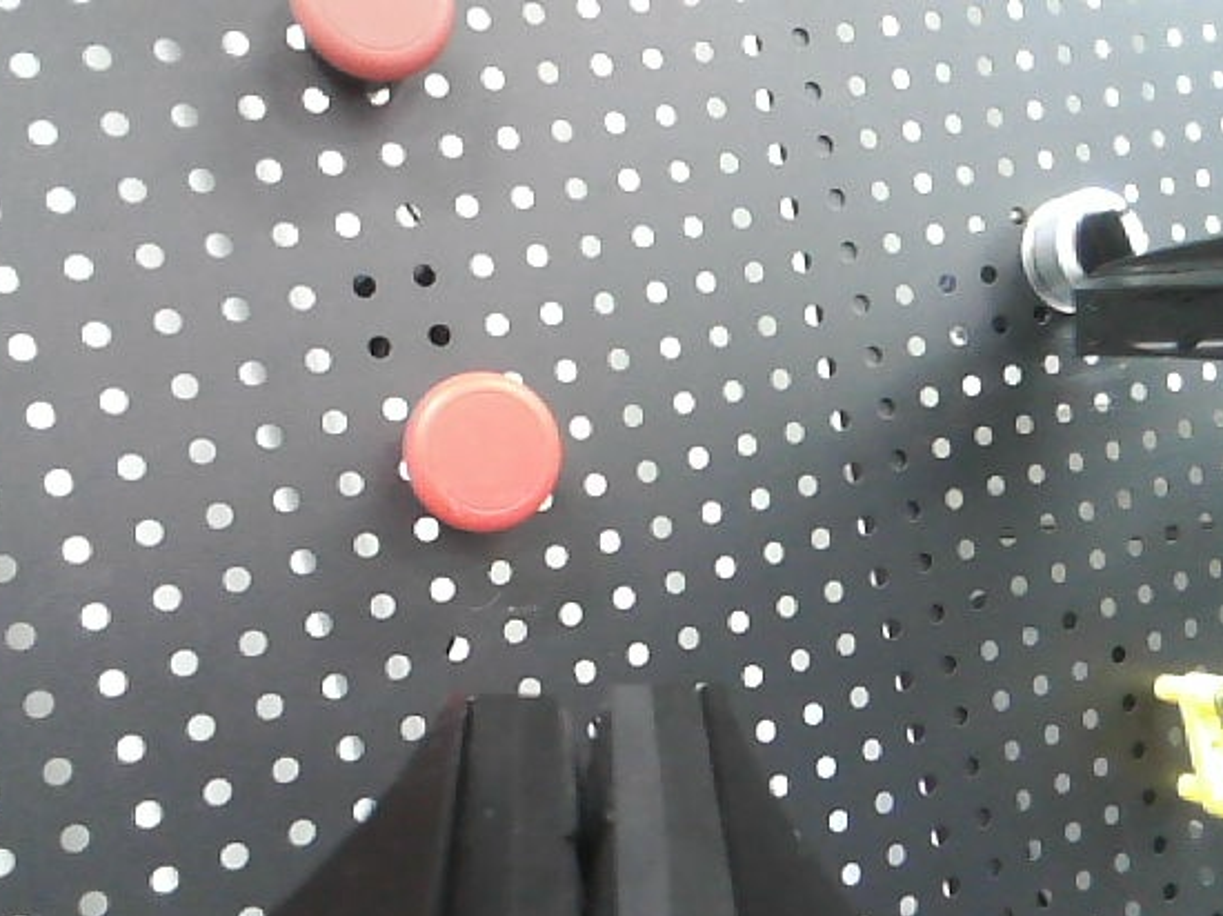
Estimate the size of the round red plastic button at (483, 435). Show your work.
True size ≈ 3.8 cm
Edge pixels: (483, 372), (483, 530)
Size in pixels = 530 - 372 = 158 px
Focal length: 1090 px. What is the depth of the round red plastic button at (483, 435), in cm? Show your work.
Distance from the camera = focal length · true size / size in pixels = 1090 · 3.8 / 158 = 26.2 cm
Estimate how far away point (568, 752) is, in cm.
10.2
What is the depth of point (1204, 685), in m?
0.333
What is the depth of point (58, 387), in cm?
25.5
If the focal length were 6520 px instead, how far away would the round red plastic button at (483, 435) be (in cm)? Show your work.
Distance from the camera = focal length · true size / size in pixels = 6520 · 3.8 / 158 = 156.8 cm
